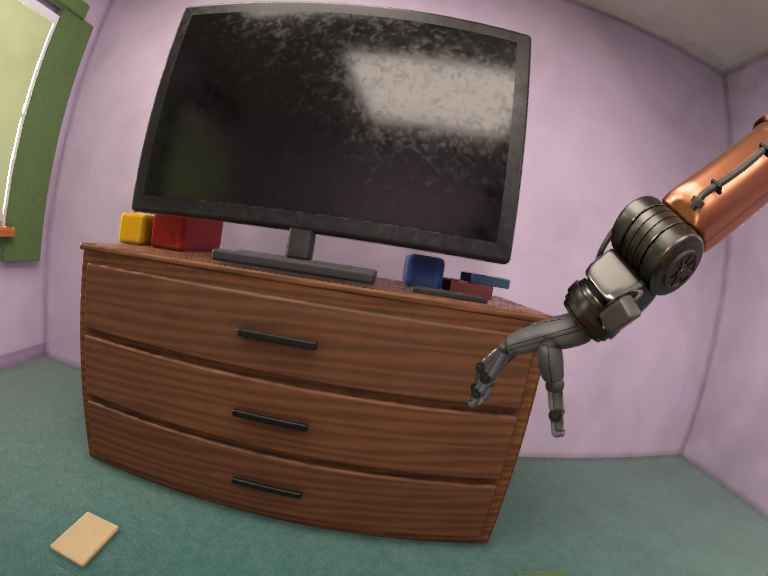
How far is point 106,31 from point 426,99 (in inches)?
92.56

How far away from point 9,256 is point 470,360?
2.417m

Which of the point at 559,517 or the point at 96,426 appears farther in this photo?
the point at 559,517

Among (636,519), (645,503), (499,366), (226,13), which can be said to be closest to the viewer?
(499,366)

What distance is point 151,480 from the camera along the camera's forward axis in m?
1.144

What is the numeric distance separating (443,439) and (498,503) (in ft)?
1.152

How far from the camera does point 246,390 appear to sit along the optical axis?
1.090 metres

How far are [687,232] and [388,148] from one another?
0.991 metres

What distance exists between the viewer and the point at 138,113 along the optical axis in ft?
5.769

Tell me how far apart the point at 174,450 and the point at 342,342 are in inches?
28.53

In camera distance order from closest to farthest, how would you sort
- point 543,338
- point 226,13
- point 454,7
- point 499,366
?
point 543,338
point 499,366
point 226,13
point 454,7

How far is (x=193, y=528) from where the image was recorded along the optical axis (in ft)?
3.253

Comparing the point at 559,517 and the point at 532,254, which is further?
the point at 532,254

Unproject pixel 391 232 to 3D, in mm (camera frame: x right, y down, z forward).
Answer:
(23, -167, 1154)

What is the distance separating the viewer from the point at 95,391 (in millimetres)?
1098

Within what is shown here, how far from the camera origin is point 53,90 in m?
1.478

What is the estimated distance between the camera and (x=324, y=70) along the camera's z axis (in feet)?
3.635

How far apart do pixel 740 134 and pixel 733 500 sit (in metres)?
2.253

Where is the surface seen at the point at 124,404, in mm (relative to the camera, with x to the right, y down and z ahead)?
(-907, 407, 1100)

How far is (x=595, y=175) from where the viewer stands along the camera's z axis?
5.847ft

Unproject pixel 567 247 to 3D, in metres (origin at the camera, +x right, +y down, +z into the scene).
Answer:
(0.935, -0.206, 1.815)

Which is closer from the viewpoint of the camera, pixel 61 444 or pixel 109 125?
pixel 61 444

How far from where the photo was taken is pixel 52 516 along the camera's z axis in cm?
76.2
